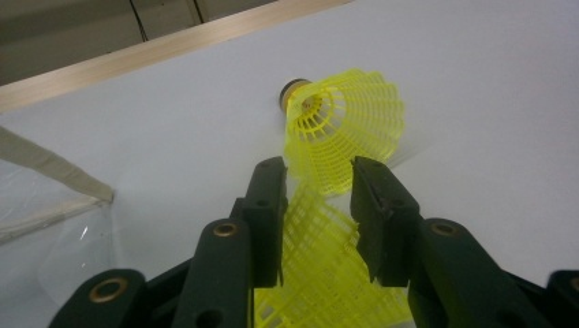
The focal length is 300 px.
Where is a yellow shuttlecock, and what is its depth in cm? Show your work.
Location: (344, 108)
Edges: (338, 74), (349, 188)
Size in pixels = √((349 - 338)² + (188 - 74)²) = 115 px
True size ≈ 6.0 cm
Depth = focal length · true size / size in pixels = 300 · 6.0 / 115 = 15.7 cm
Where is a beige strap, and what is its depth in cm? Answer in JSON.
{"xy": [22, 153], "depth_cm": 11.4}
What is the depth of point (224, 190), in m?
0.171
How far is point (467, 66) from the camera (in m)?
0.216
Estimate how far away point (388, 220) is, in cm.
6.7
